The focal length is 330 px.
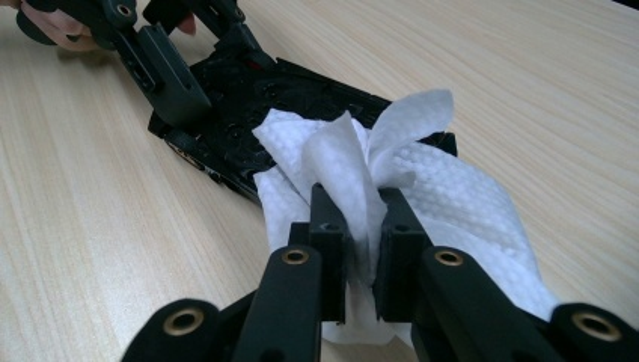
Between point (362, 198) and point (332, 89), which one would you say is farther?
point (332, 89)

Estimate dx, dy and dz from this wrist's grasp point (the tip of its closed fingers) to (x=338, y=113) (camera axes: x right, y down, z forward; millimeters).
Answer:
(0, -37, 36)

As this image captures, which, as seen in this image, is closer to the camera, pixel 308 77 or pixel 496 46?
pixel 308 77

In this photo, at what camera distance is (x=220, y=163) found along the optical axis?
0.508 ft

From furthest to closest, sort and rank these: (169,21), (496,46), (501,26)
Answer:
(501,26) > (496,46) > (169,21)

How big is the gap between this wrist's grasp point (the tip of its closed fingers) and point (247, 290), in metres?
0.06

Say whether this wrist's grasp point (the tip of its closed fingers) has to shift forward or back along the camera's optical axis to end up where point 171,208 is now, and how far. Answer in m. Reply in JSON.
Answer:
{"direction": "forward", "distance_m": 0.041}

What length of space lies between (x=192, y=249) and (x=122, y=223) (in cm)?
3.6

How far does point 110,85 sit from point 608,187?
29.7 centimetres

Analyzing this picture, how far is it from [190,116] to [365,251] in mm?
116

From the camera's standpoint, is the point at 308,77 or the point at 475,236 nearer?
the point at 475,236

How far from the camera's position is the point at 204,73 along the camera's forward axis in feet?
0.57

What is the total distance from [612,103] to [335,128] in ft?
0.78

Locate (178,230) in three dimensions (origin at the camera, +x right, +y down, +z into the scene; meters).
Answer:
(-0.063, 0.022, 0.146)

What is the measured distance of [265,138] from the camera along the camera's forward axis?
0.12 metres

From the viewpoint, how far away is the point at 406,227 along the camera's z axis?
2.91 inches

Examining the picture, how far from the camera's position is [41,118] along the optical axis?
187 mm

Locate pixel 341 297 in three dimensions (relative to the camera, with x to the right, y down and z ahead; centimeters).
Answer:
(0.5, 2.7, 7.5)

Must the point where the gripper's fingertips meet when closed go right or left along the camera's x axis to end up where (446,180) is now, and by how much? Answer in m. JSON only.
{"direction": "right", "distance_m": 0.033}

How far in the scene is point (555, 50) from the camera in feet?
0.87

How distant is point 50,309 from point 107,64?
0.17m

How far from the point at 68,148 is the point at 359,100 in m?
0.15

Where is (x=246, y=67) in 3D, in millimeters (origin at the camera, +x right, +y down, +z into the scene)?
(-39, -62, 178)

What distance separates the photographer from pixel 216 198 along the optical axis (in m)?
0.16

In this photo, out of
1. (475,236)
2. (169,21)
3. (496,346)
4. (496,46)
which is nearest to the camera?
(496,346)

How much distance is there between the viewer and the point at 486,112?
8.21 inches

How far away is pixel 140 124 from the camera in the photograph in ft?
0.61
